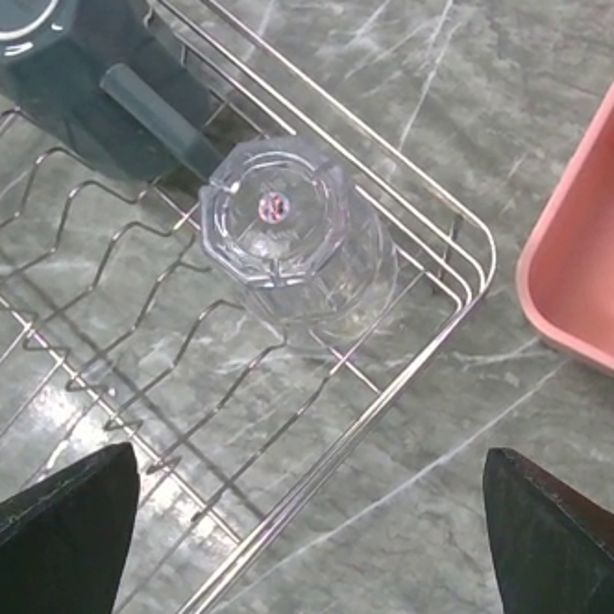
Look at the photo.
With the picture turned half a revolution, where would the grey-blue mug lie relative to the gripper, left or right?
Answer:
right
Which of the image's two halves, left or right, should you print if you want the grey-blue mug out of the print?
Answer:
right
